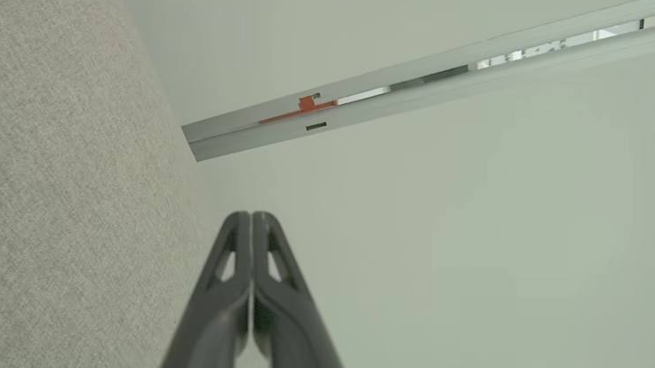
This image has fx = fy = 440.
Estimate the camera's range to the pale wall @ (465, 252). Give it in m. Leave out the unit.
0.921
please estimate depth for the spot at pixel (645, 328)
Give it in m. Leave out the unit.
1.040
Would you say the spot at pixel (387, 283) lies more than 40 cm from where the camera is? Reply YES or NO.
YES
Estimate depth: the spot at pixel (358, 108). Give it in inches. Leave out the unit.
30.0
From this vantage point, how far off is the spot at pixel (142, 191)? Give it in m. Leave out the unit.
0.302
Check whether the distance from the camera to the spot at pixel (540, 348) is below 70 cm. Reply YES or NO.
NO
